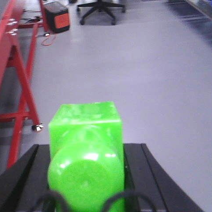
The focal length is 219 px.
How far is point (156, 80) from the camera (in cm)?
184.0
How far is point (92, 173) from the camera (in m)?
0.081
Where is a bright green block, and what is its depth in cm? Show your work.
Pixel: (85, 132)
Edge pixels: (50, 156), (123, 156)
Size in the image = 123 − 50 = 73 px
True size ≈ 3.3 cm
Distance from the camera = focal length × true size ÷ size in the image = 219 × 3.3 ÷ 73 = 9.9 cm
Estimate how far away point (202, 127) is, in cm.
146.1
